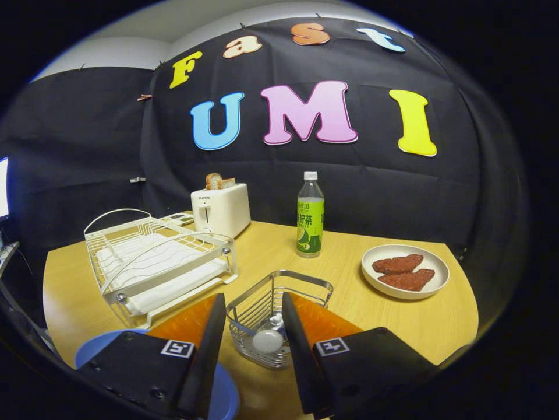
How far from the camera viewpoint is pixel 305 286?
30.0 centimetres

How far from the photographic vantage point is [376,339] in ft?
0.196

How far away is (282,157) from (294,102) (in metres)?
0.244

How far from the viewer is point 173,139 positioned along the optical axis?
0.825m

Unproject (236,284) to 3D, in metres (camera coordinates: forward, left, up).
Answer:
(0.316, 0.076, -0.155)

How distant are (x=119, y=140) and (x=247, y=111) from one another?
0.789 metres

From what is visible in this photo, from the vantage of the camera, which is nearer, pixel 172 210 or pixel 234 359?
pixel 234 359

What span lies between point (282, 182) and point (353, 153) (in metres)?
0.279

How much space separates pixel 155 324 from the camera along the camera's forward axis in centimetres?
18.2

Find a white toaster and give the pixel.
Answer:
(220, 209)

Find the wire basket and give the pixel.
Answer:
(275, 309)

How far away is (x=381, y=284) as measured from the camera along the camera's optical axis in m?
0.245

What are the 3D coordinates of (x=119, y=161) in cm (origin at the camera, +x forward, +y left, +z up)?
(76.1, 88.7, 33.2)

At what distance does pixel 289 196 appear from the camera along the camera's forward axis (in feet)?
2.239

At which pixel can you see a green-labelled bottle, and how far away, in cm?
(310, 217), 38.8 cm

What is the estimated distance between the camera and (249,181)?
2.379ft

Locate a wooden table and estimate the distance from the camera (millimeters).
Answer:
(257, 256), 428 millimeters

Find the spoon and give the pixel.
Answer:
(267, 339)

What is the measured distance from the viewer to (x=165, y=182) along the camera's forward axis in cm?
90.7

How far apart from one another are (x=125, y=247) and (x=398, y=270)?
65.7cm

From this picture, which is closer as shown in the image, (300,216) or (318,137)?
(300,216)

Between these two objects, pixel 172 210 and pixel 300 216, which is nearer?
pixel 300 216

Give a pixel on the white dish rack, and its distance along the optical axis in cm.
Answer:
(158, 262), 33.9 cm
